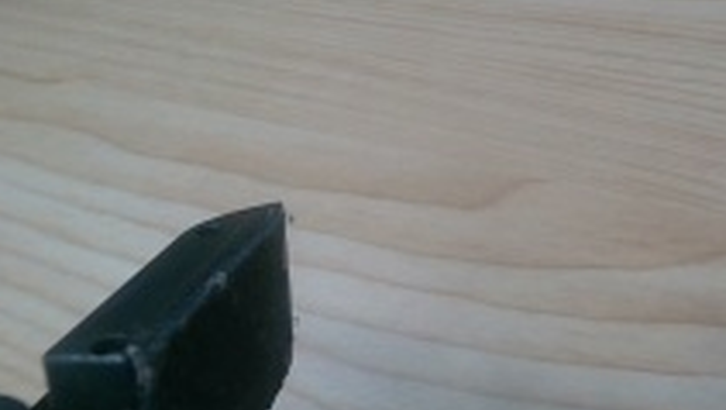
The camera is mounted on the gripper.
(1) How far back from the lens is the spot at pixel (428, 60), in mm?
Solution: 204
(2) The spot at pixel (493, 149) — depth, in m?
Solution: 0.175
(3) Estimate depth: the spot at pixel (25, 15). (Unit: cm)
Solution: 25.0
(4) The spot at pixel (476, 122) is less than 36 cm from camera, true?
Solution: yes
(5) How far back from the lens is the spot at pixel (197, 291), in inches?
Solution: 3.1
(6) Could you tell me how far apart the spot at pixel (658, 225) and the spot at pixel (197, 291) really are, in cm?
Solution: 10.8
